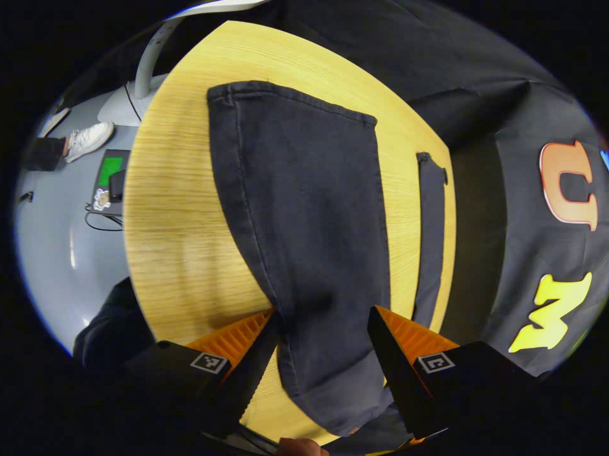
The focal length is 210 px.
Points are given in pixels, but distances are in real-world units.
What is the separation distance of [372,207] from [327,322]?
128mm

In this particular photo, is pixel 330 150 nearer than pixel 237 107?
No

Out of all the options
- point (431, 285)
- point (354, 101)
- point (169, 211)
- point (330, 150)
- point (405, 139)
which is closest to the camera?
point (169, 211)

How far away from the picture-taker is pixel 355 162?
0.570 ft

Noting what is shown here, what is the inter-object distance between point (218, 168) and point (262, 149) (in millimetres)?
30

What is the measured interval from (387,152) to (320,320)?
0.229 metres

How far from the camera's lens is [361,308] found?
0.590 feet

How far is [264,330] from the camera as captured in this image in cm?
10.3

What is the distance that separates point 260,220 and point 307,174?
50mm

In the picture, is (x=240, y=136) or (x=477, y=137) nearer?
(x=240, y=136)

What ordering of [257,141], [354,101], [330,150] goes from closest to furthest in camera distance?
1. [257,141]
2. [330,150]
3. [354,101]

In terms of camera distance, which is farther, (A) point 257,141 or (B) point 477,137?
(B) point 477,137

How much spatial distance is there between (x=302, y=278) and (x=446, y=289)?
1.807 feet

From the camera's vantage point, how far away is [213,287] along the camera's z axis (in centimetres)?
10.7

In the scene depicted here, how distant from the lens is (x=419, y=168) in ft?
0.963

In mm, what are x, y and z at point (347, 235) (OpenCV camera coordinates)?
(35, 7, 162)

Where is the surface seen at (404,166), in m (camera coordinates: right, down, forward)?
(0.142, -0.103, 0.256)

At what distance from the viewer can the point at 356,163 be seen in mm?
174

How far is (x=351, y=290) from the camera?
16.8cm

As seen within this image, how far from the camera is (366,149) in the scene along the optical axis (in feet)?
0.613

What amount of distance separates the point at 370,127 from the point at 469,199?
48.7 cm

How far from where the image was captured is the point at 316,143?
144mm

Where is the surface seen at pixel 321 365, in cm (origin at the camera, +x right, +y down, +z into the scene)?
(1.1, 14.8, 15.1)
